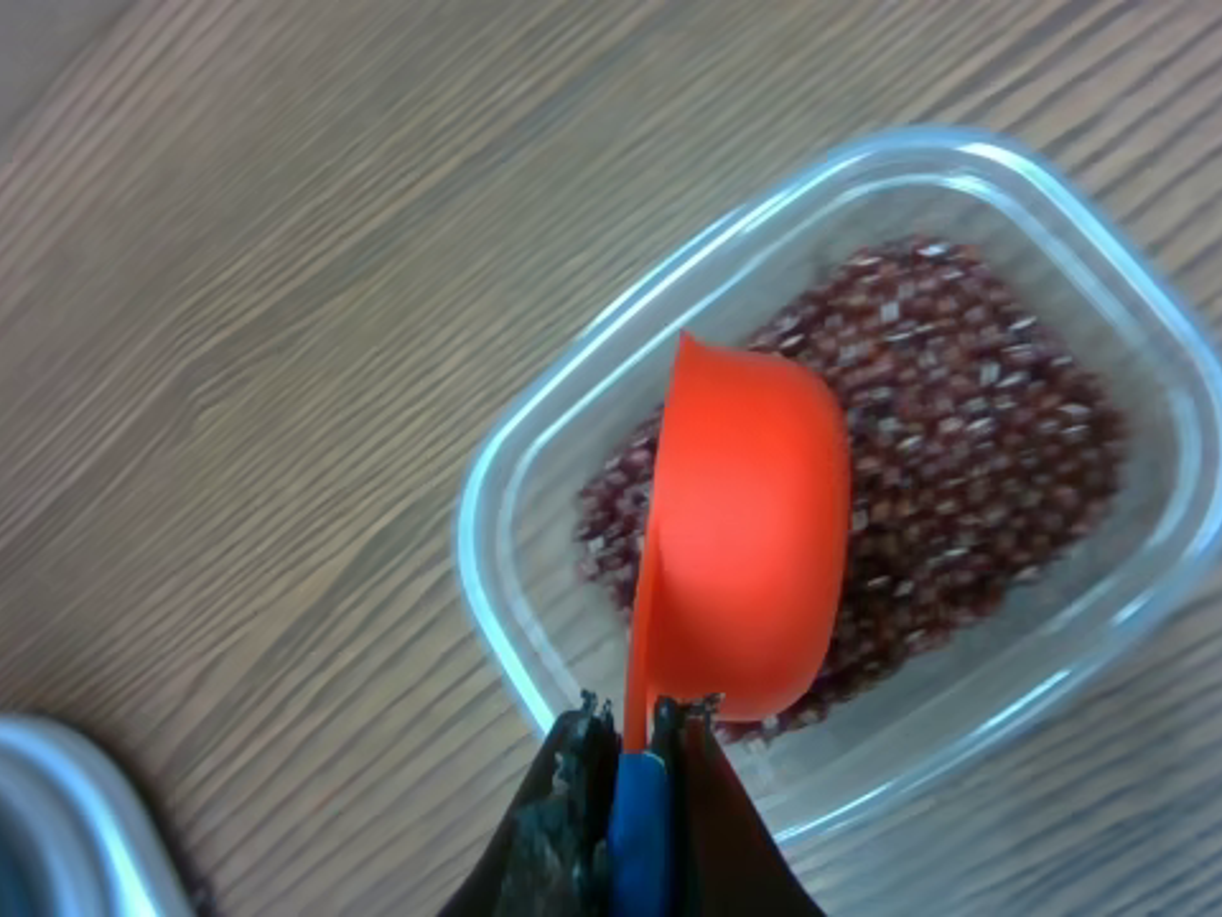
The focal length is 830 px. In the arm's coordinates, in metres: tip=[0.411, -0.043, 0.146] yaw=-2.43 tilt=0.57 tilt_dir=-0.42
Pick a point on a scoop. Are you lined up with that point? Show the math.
Scoop: at (742, 520)
Where the gripper would land: (700, 713)
Error right in the image ≈ 0.007 m
Error up in the image ≈ 0.027 m
Image right, in the arm's axes = (cos(yaw), sin(yaw)) = (cos(-2.43), sin(-2.43)) = (-0.757, -0.653)
Image up, in the arm's axes = (-sin(yaw), cos(yaw)) = (0.653, -0.757)
Move = error right × image right + error up × image up = 0.007 × (-0.757, -0.653) + 0.027 × (0.653, -0.757) = (0.012, -0.025) m
Target = tip + move = (0.411, -0.043) + (0.012, -0.025) = (0.423, -0.068) m
Distance to move = √(0.012² + (-0.025)²) = 0.028 m
Lined up (within 0.02 m)? 0.028 ≥ 0.02, so no
